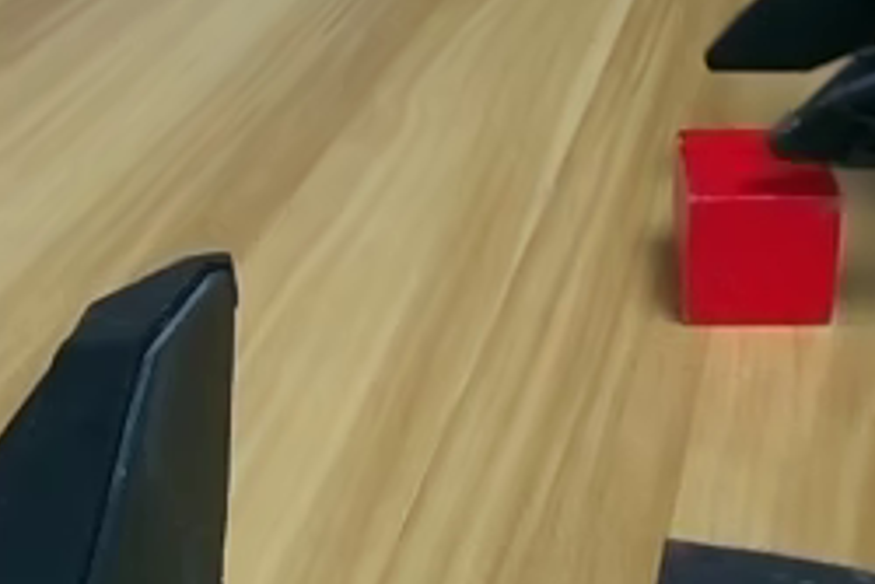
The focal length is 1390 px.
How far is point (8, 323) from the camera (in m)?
0.37
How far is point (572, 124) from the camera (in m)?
0.47
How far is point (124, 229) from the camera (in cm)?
41.5
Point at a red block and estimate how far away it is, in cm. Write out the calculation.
Position in the image: (761, 222)
Endpoints: (759, 134), (759, 323)
Apparent span = 323 - 134 = 189 px
True span ≈ 5.1 cm
Distance from the camera = focal length · true span / apparent span = 1390 · 5.1 / 189 = 37.5 cm
